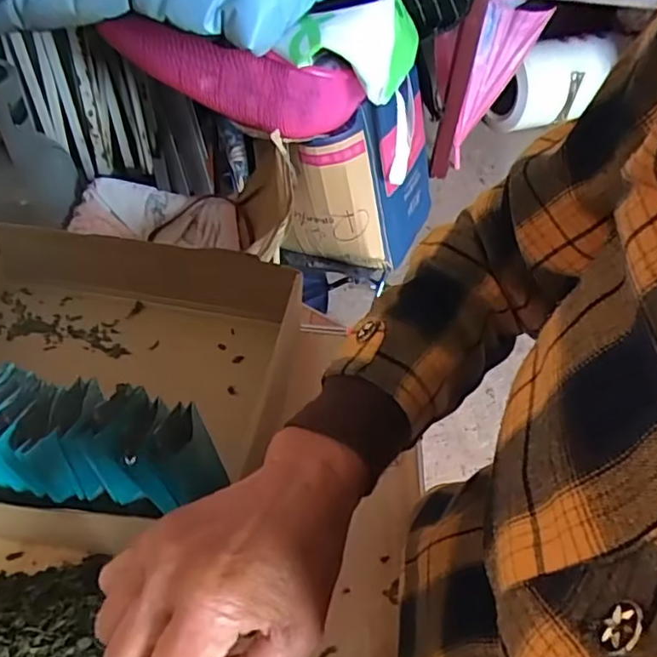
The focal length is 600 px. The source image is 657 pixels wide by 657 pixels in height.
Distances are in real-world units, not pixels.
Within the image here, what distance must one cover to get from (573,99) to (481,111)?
52.5cm

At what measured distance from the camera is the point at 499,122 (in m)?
2.419

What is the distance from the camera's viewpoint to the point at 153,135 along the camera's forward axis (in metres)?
1.656

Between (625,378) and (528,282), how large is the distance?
0.526 ft

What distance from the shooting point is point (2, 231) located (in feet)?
2.000

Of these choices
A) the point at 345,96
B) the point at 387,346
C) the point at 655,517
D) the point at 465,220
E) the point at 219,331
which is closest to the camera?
the point at 655,517

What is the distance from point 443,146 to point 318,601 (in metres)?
2.206

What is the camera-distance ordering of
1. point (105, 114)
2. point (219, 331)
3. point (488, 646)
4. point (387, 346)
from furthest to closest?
1. point (105, 114)
2. point (219, 331)
3. point (387, 346)
4. point (488, 646)

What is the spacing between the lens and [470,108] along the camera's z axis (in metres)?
2.240

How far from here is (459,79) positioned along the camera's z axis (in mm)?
2188

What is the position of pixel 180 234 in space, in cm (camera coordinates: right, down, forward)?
(-31.4, -20.0, 127.7)

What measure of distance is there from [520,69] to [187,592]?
2.359 metres

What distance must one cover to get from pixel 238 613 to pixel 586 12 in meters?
2.637

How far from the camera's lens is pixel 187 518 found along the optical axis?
266 millimetres

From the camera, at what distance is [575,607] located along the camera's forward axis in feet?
0.543

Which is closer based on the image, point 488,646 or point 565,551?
point 565,551

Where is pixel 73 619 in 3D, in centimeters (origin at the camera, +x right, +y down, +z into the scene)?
(-15.9, 18.2, 37.3)

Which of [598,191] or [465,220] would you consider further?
[465,220]

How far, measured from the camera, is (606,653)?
0.481ft

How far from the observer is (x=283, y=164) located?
103.1 cm

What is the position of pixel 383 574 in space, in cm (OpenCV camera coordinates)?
(4.2, 18.8, 45.2)

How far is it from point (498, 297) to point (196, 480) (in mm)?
218

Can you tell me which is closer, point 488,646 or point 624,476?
point 624,476
